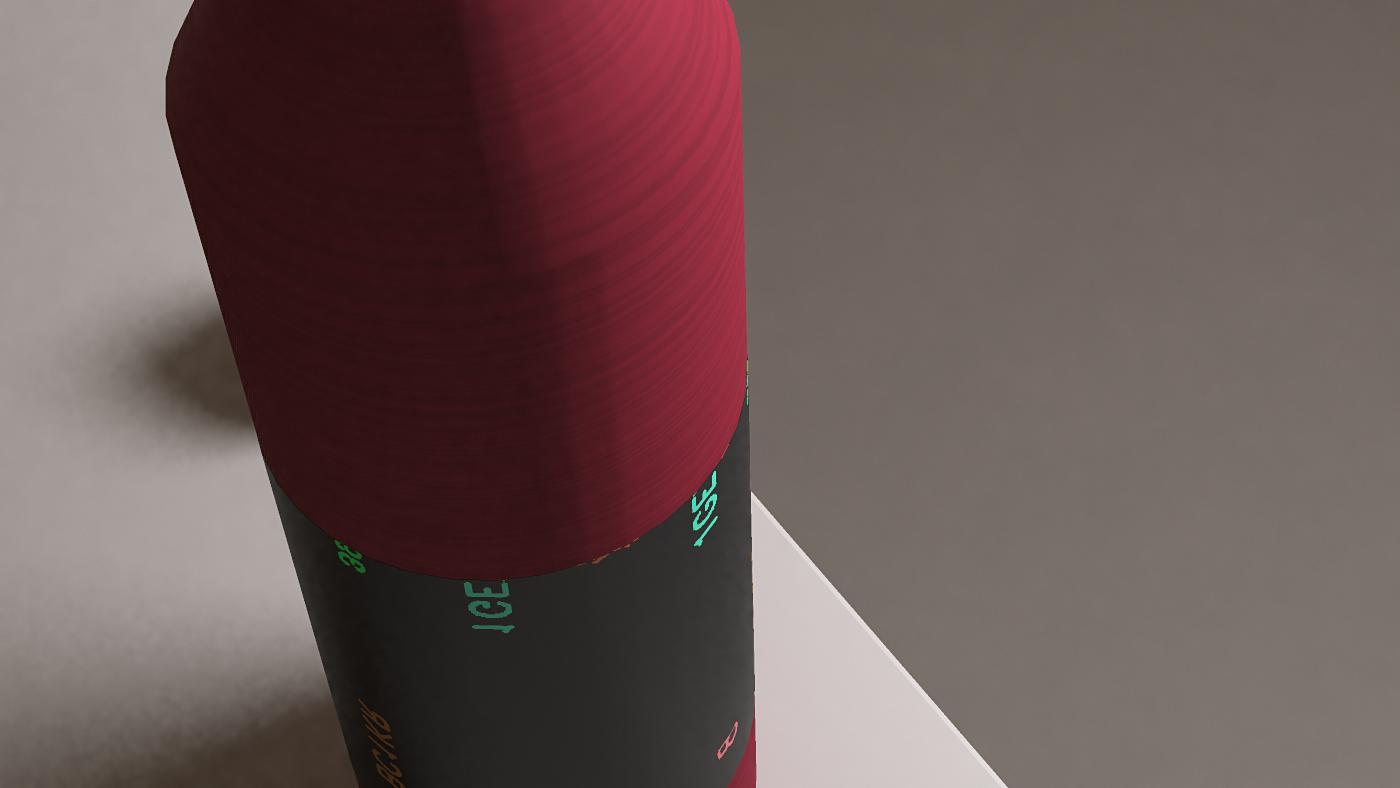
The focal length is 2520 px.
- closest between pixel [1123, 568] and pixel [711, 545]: pixel [711, 545]
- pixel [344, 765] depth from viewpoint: 58 cm
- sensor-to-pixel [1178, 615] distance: 138 cm
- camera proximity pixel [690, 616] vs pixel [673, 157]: pixel [673, 157]
